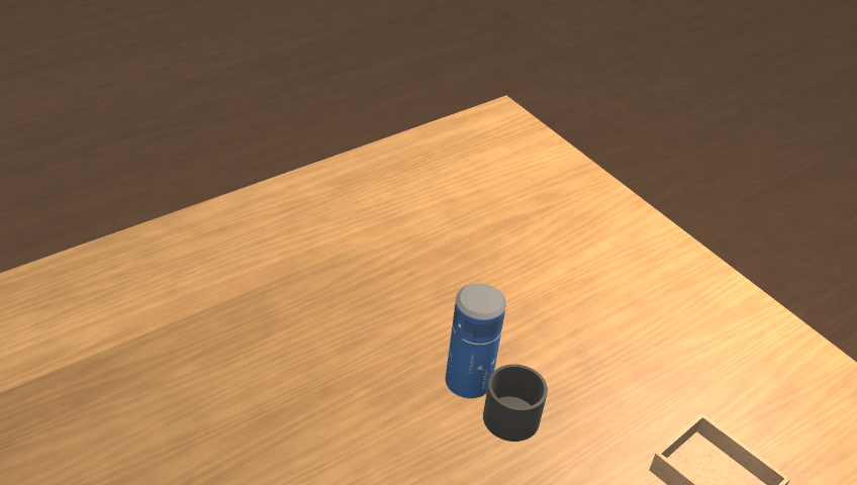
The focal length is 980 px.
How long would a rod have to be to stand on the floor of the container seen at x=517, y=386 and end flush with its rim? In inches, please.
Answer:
2 inches.
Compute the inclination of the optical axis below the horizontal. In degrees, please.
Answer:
41°.
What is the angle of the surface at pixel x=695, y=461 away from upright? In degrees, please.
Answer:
90°.
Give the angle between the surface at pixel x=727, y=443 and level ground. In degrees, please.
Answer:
89°.
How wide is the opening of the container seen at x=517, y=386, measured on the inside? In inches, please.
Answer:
2 inches.
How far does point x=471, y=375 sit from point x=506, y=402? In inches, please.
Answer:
2 inches.
